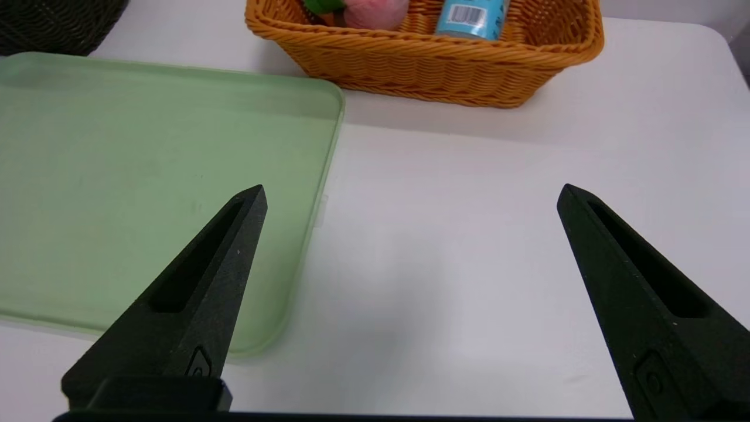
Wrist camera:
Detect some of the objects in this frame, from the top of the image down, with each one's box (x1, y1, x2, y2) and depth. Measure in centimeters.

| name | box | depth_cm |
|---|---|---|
| brown wicker basket | [246, 0, 604, 107] | 38.5 |
| green tray | [0, 53, 344, 356] | 34.3 |

